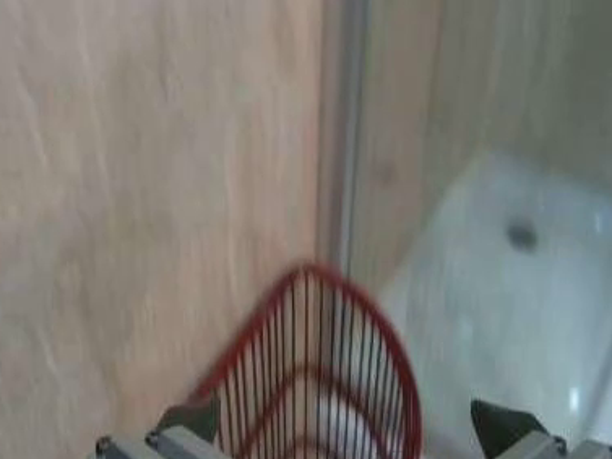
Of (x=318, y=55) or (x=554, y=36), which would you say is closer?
(x=554, y=36)

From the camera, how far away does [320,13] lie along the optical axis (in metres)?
0.612

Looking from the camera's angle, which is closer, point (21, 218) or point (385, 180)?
point (21, 218)

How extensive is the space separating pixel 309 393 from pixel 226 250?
0.287 metres

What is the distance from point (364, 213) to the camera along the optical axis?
0.717 meters

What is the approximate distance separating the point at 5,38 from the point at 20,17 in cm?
1.3

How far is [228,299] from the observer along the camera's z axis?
2.005ft

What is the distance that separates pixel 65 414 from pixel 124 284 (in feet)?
0.310

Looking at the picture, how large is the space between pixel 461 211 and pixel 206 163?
0.317 metres

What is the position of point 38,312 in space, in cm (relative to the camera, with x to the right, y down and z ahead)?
(-20.3, 4.7, 40.3)

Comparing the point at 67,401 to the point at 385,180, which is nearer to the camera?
the point at 67,401

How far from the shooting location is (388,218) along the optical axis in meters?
0.702

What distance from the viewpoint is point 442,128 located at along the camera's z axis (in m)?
0.618

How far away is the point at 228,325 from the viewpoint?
62.4 centimetres

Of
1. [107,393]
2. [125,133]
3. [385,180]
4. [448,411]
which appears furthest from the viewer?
[448,411]

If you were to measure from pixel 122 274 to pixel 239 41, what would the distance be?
0.196m

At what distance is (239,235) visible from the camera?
59.5 centimetres

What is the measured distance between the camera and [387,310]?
2.497 feet

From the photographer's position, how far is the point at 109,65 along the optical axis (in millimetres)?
396

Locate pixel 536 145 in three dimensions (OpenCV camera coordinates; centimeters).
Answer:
(25.1, -6.9, 56.5)

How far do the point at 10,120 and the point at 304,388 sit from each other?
53.8 cm

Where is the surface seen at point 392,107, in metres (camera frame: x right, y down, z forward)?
(0.106, -0.111, 0.642)

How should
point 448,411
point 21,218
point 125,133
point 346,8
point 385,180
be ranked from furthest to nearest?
point 448,411
point 385,180
point 346,8
point 125,133
point 21,218
